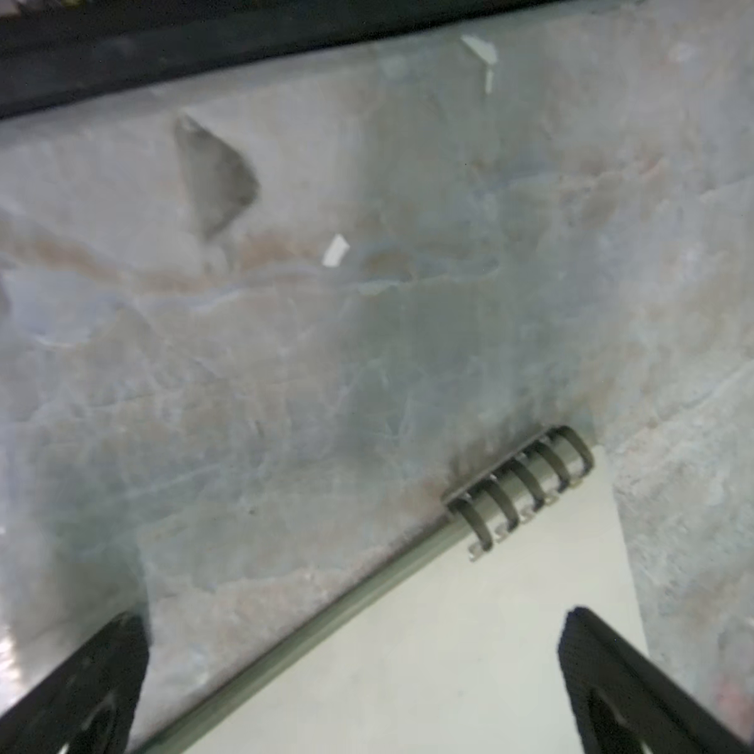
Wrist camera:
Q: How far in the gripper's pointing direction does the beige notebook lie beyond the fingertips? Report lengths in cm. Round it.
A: 2
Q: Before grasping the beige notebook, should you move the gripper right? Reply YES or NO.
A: YES
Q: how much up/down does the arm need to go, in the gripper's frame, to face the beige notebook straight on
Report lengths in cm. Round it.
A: down: 5
